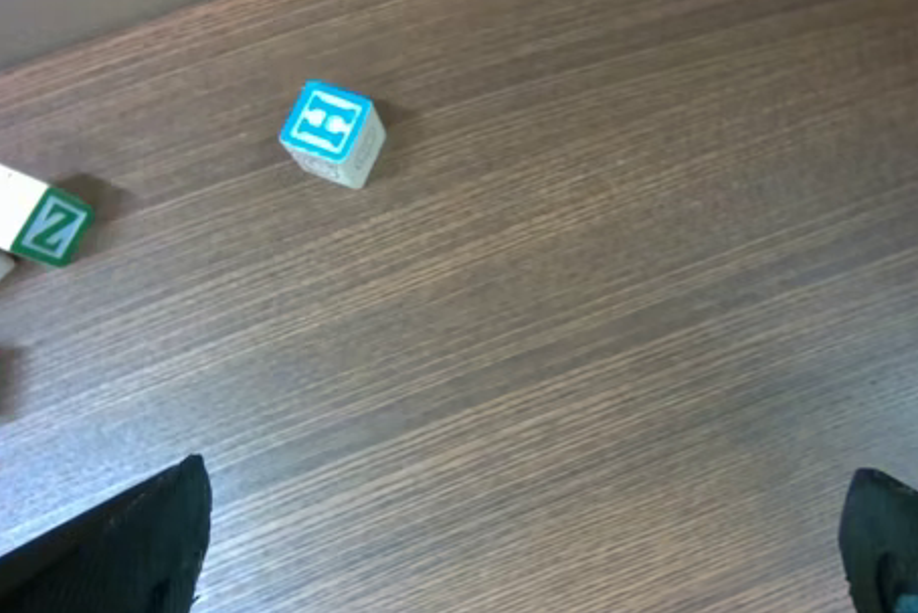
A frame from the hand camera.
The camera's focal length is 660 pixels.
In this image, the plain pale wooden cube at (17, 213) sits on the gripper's left.
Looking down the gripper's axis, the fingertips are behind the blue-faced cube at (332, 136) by twenty centimetres.
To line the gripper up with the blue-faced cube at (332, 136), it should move eight centimetres left and zero centimetres up.
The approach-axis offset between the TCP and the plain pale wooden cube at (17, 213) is seventeen centimetres.
